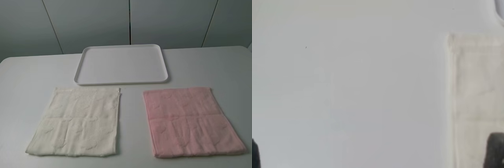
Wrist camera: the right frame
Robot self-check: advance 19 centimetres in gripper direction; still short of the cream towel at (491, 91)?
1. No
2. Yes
2
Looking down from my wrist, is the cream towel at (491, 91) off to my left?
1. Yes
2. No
2
